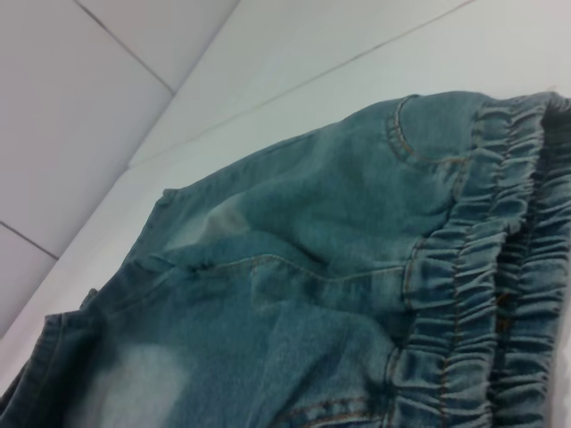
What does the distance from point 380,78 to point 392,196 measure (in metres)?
0.189

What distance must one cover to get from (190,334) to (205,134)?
397 millimetres

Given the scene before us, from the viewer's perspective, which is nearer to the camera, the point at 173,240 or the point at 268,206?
the point at 268,206

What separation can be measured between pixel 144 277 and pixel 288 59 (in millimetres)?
363

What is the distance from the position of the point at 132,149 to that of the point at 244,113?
37.9cm

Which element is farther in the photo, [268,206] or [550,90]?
[268,206]

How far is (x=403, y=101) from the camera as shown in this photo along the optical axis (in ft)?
1.195

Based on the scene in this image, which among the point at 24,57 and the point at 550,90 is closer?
the point at 550,90

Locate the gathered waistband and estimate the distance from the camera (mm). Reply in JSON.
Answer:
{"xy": [482, 294], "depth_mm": 234}

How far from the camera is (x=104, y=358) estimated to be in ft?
1.643

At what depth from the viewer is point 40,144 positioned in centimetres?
88.8

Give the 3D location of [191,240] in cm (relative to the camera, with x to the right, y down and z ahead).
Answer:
(-9.4, 2.4, 51.3)

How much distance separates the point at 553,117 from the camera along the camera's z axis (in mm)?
279

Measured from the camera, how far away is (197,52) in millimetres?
1100

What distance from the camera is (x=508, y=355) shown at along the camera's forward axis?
224 millimetres

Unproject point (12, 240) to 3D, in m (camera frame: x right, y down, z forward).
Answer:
(-0.434, 0.039, 0.853)

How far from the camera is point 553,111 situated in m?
0.276

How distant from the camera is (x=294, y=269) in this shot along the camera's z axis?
341mm
